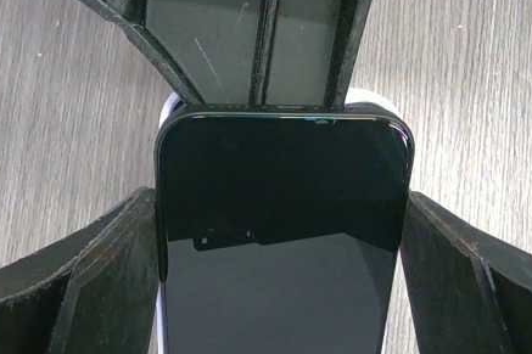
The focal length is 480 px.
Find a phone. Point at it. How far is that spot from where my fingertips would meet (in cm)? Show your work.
Where the fingertips would meet: at (285, 202), depth ≈ 14.9 cm
Phone: at (283, 202), depth ≈ 13.0 cm
Forward = object depth − fingertip depth = 13.0 − 14.9 = -1.9 cm
Right of the fingertips ≈ 0.0 cm
Down from the fingertips ≈ -0.2 cm
Straight-line distance = √(forward² + right² + down²) = √((-1.9)² + 0.0² + (-0.2)²) = 1.9 cm
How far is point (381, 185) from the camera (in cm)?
13.2
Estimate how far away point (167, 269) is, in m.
0.133
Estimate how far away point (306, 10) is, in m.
0.126
